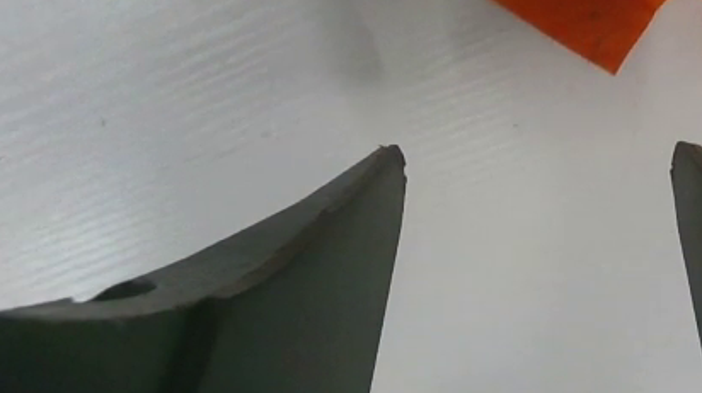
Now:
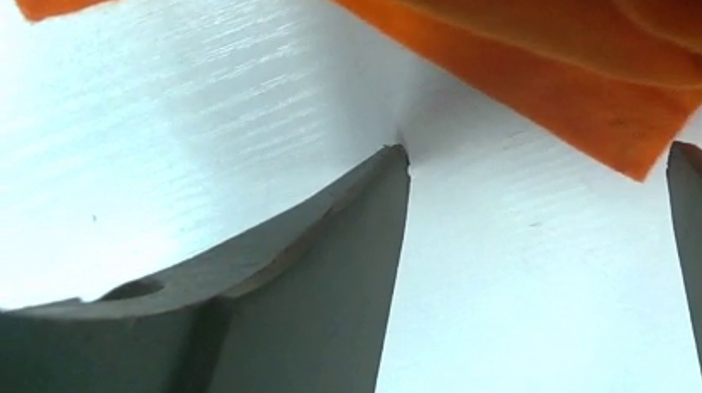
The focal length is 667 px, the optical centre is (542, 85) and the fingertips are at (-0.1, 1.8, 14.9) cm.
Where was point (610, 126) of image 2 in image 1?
[587, 20]
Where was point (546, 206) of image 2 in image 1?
[527, 105]
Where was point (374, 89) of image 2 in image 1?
out of view
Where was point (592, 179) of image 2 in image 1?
[570, 75]
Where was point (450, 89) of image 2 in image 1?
out of view
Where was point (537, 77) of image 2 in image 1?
out of view
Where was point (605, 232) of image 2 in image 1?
[583, 133]
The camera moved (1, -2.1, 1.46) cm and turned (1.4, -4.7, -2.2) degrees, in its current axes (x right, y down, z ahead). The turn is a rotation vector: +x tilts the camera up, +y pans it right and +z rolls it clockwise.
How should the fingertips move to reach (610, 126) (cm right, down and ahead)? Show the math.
In image 1: (587, 20)
Lens distortion: small
With the camera's turn undone = (587, 20) rotated by (-1.4, 4.7, 2.2) degrees = (644, 39)
Shift in y = 39 − 126 = -87 px
Pixels from centre = 39 − 85 = -46 px
Depth = (focal length × move down − pixels from centre × move ahead) ÷ shift = (667 × (-2.1) − (-46) × 1.46) ÷ (-87) = (-1400.7 − (-67.16)) ÷ (-87) = -1333.54 ÷ (-87) = 15.3 cm
Right of the camera = (x − centre x) × depth ÷ focal length = (610 − 542) × 15.3 ÷ 667 = 1.6 cm
Down from the camera = (y − centre y) × depth ÷ focal length = (126 − 85) × 15.3 ÷ 667 = 0.9 cm
From the fingertips = (right, down, depth) − fingertips = (1.6, 0.9, 15.3) − (-0.1, 1.8, 14.9) = (1.7, -0.9, 0.4) cm
Between the fingers? maybe
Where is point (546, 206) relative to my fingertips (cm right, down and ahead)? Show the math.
In image 1: (527, 105)
Lens distortion: small
With the camera's turn undone = (527, 105) rotated by (-1.4, 4.7, 2.2) degrees = (581, 122)
Shift in y = 122 − 206 = -84 px
Pixels from centre = 122 − 85 = 37 px
Depth = (focal length × move down − pixels from centre × move ahead) ÷ shift = (667 × (-2.1) − 37 × 1.46) ÷ (-84) = (-1400.7 − 54.02) ÷ (-84) = -1454.72 ÷ (-84) = 17.3 cm
Right of the camera = (x − centre x) × depth ÷ focal length = (546 − 542) × 17.3 ÷ 667 = 0.1 cm
Down from the camera = (y − centre y) × depth ÷ focal length = (206 − 85) × 17.3 ÷ 667 = 3.1 cm
From the fingertips = (right, down, depth) − fingertips = (0.1, 3.1, 17.3) − (-0.1, 1.8, 14.9) = (0.2, 1.3, 2.4) cm
Between the fingers? no
